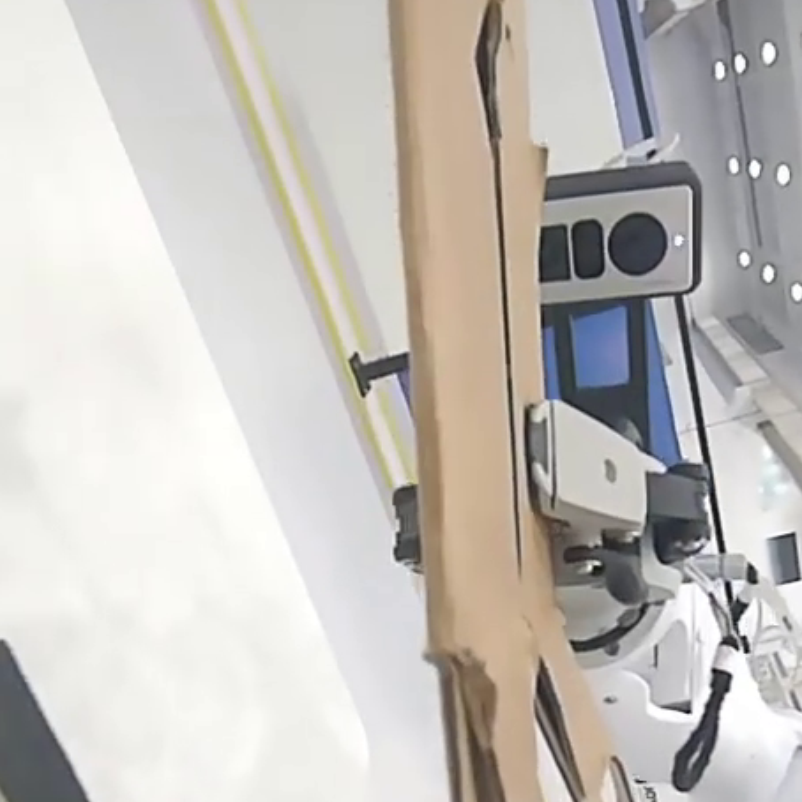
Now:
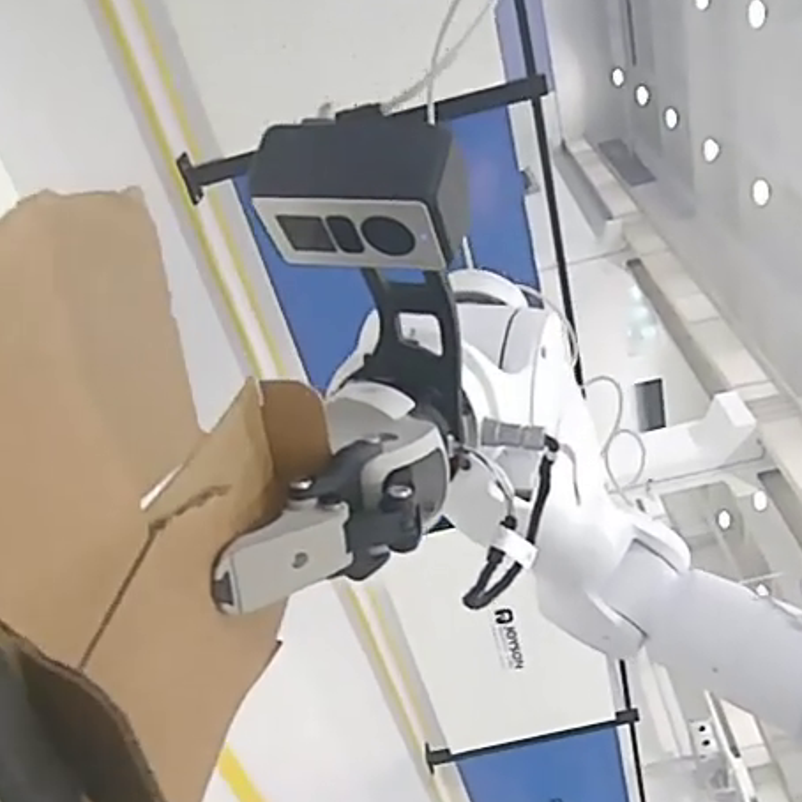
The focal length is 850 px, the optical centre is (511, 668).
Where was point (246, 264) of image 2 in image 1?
[401, 444]
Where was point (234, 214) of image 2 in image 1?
[396, 404]
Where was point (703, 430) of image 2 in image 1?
out of view
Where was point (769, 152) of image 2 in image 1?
out of view
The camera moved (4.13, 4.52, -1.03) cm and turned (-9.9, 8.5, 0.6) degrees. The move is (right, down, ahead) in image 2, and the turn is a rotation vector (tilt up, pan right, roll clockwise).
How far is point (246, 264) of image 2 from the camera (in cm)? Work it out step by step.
Same point in image 1: (401, 444)
Lens distortion: small
Without the rotation = (401, 444) rotated by (9.9, -8.5, -0.6) degrees = (254, 269)
Parallax in x = 254 - 246 = 8 px, too small to triangulate
Depth ~ 297.9 cm
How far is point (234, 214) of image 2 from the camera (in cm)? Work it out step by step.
Same point in image 1: (396, 404)
Lens distortion: too large to triangulate
Depth ~ 285.2 cm
